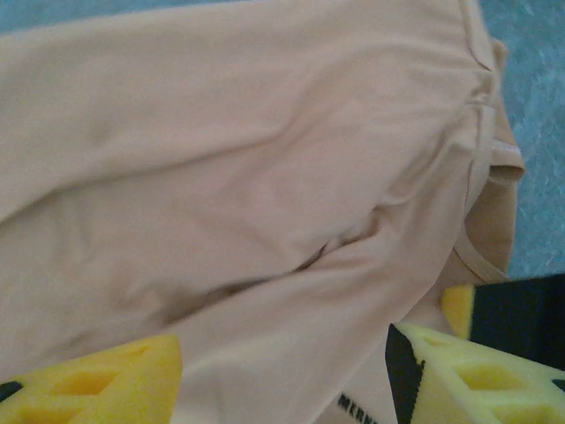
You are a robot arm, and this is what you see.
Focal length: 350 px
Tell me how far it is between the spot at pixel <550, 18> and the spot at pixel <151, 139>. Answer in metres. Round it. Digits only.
0.35
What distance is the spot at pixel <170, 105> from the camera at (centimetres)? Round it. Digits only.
20
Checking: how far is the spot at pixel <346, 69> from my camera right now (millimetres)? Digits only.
235
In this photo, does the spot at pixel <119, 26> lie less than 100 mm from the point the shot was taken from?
no
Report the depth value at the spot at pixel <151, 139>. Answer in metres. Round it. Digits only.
0.19
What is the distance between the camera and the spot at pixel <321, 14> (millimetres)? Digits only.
231
